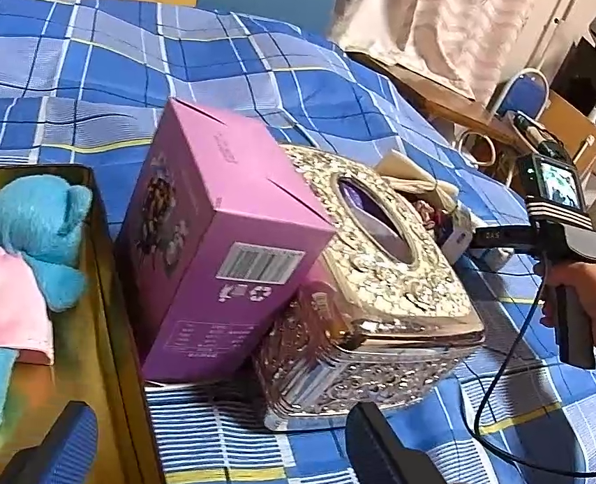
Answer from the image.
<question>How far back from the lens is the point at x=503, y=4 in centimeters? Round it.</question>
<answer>133</answer>
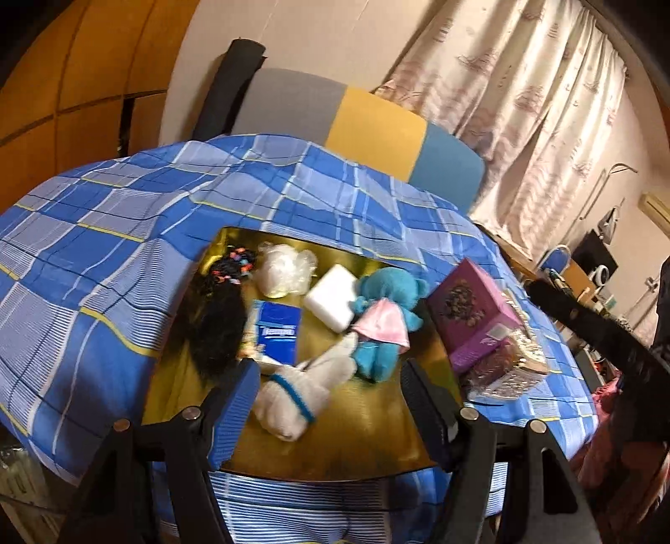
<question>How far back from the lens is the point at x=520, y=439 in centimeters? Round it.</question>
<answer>6</answer>
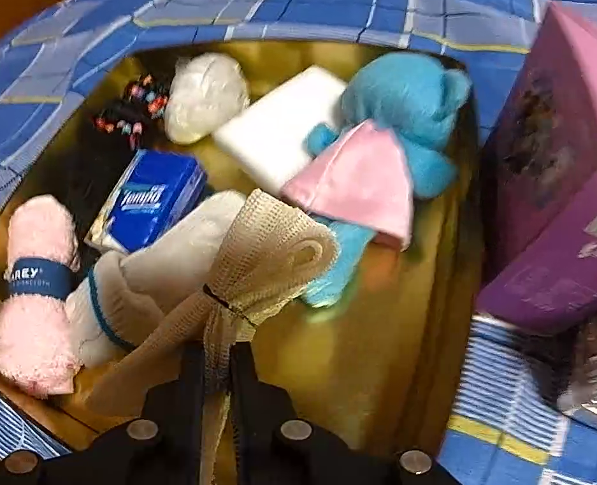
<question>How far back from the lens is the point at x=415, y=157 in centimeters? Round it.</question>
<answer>19</answer>
